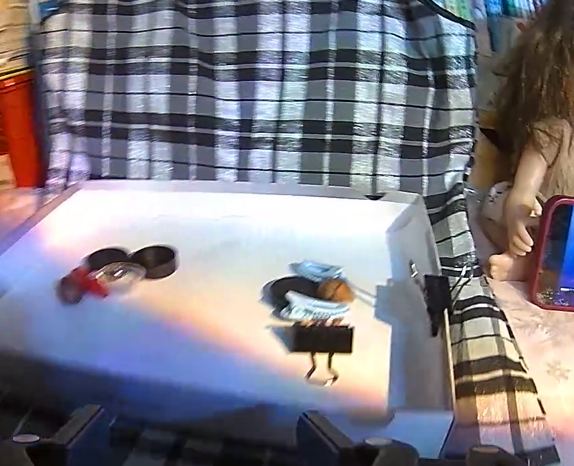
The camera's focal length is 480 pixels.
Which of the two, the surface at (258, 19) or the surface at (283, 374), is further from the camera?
surface at (258, 19)
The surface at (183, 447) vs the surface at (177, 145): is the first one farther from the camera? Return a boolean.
False
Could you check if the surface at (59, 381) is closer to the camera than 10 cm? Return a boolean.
False
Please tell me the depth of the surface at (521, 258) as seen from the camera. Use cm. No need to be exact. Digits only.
33
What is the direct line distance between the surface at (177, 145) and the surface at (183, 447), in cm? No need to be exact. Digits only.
28
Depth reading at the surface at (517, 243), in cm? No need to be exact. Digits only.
32
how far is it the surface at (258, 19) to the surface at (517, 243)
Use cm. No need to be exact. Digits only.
28
